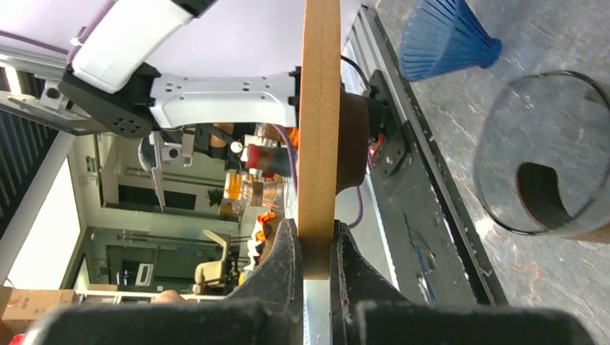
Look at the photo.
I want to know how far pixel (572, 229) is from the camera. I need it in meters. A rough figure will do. 0.14 meters
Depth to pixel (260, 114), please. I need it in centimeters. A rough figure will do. 52 centimeters
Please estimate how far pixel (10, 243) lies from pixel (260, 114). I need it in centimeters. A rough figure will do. 457 centimeters
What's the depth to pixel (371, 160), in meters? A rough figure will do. 0.60 meters
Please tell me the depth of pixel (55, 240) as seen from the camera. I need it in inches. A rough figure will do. 176 inches
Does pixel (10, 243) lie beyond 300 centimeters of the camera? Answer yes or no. Yes
